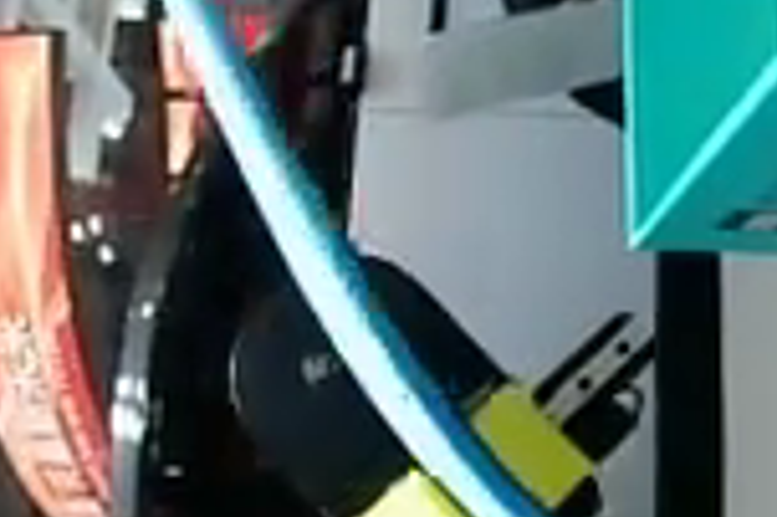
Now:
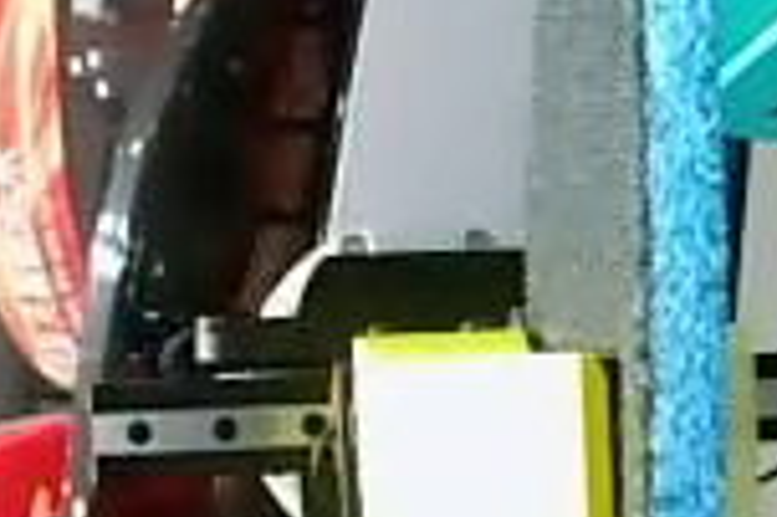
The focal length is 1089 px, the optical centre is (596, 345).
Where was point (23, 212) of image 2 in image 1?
[37, 380]
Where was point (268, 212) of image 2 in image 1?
hidden
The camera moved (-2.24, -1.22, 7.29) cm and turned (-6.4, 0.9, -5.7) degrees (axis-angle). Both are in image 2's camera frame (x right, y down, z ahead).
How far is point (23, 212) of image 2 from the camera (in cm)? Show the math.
In image 1: (37, 380)
Lens distortion: too large to triangulate
Depth by eye: about 599.7 cm
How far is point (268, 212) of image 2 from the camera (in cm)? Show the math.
In image 1: hidden, so can't triangulate
Depth by eye: about 259.2 cm
